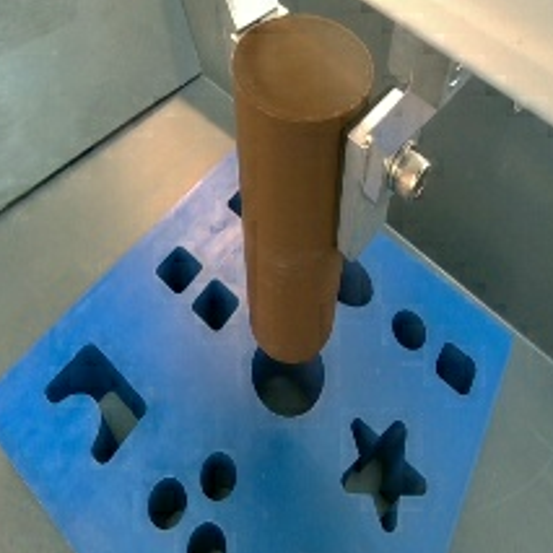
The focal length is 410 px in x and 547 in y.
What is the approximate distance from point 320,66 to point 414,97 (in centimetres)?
2.6

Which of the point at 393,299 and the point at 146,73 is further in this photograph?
the point at 146,73

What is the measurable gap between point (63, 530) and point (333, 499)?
131 millimetres

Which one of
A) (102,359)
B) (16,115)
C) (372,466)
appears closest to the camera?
(102,359)

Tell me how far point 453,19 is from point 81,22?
15.78 inches

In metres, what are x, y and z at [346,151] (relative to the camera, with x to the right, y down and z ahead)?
(0.019, -0.025, 0.107)

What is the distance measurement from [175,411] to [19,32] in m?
0.299

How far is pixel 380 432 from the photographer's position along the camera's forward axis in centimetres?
22.8

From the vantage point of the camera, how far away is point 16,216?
0.343 m

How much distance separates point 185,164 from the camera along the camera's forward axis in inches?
15.12

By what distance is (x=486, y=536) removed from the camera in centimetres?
25.3

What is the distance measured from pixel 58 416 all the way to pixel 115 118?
0.814 feet

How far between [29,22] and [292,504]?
14.55 inches

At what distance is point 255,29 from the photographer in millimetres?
118

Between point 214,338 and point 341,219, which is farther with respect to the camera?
point 214,338

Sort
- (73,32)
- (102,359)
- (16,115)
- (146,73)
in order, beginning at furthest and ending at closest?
1. (146,73)
2. (73,32)
3. (16,115)
4. (102,359)

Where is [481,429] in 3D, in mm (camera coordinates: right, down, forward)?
(120, 67, 232)

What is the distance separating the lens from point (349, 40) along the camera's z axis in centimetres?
11.6

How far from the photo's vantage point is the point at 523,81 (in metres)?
0.069

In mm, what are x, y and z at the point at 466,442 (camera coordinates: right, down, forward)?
(108, 71, 228)

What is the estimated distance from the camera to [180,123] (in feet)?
1.347

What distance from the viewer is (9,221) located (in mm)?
339

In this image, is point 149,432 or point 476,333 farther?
point 476,333
